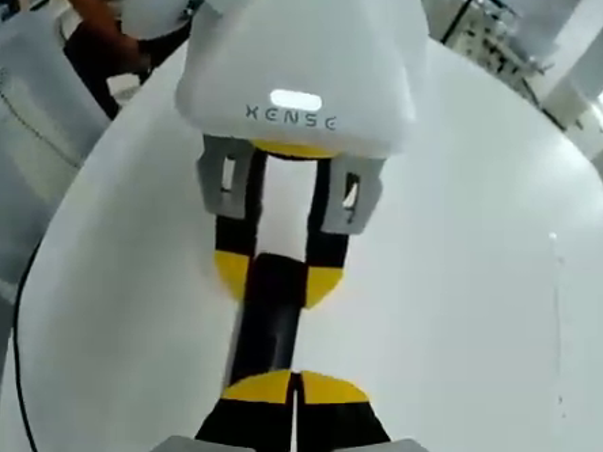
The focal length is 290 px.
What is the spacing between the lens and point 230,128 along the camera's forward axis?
0.195ft

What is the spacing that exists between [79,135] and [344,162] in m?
0.26

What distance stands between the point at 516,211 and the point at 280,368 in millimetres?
359

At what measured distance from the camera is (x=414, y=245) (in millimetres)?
247

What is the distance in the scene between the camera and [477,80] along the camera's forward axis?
461mm

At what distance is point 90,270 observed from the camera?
17.4cm

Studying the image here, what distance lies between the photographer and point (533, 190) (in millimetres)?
349

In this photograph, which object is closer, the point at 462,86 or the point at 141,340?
the point at 141,340

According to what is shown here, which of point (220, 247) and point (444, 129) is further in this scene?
point (444, 129)

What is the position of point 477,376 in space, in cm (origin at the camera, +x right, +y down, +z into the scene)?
(16.8, 14.1, 20.7)

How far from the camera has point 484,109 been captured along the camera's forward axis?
407 mm

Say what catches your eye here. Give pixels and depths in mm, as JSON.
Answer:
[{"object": "remote", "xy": [266, 329], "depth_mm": 177}]

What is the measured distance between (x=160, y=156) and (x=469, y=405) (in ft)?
1.19

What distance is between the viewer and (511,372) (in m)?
0.21

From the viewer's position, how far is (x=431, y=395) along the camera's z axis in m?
0.19

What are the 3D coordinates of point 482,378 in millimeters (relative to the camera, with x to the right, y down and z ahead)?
(176, 145, 207)

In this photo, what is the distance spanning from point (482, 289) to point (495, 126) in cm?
31.3

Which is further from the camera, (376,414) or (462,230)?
(462,230)
